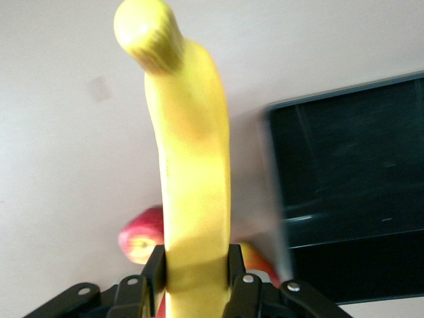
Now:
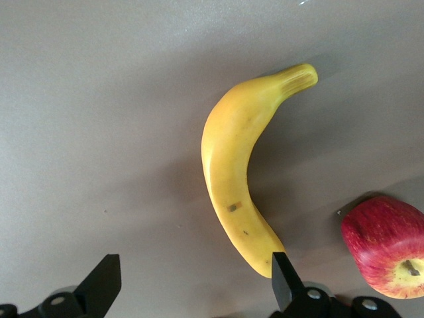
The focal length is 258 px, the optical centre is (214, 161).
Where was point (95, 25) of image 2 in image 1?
[0, 98]
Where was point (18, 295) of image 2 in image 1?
out of view
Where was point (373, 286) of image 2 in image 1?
[129, 252]
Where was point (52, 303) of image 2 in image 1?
on the gripper
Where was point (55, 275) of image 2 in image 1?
out of view
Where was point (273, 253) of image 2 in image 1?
on the gripper
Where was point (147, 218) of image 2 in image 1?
[28, 206]
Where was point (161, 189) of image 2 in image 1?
[36, 188]
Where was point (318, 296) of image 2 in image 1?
on the gripper
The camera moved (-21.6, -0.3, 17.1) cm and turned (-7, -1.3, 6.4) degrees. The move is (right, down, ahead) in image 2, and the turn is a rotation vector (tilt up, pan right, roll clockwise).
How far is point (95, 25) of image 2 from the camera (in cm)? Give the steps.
Match in image 1: (0, 98)
Lens distortion: small
Corrected for the turn = (0, 98) rotated by (7, 1.3, -6.4) degrees = (-4, 90)
Shift in x = -4 − 95 = -99 px
Pixels from centre = -4 − 214 = -218 px
Depth = (focal length × move right − pixels from centre × move ahead) / shift = (258 × (-21.6) − (-218) × 17.1) / (-99) = (-5572.8 − (-3727.8)) / (-99) = -1845 / (-99) = 18.6 cm
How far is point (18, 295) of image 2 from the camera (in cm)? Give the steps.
Match in image 1: out of view, so can't triangulate
Depth by eye ≈ 31.4 cm
